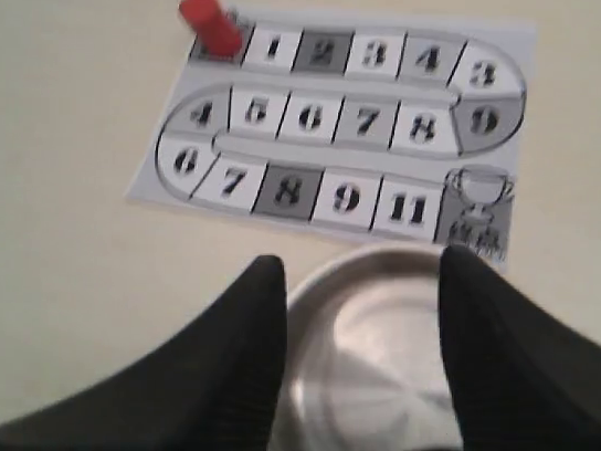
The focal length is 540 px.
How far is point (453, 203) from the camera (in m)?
0.392
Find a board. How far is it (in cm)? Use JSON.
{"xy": [365, 127], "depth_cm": 43.2}
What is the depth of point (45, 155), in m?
0.477
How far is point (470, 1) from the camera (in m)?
0.469
